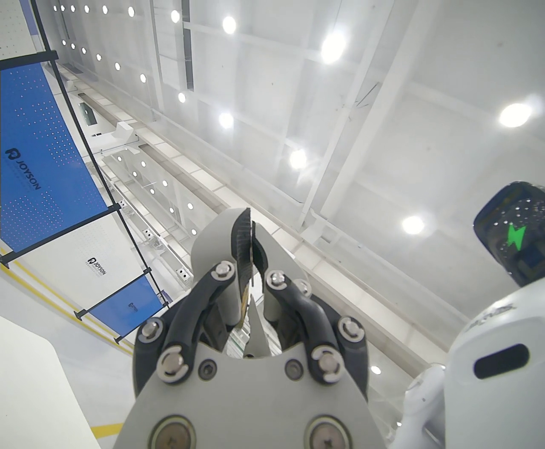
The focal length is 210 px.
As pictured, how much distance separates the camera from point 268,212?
5463 millimetres

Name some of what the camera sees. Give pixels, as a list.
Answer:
- thin flat key (251,259)
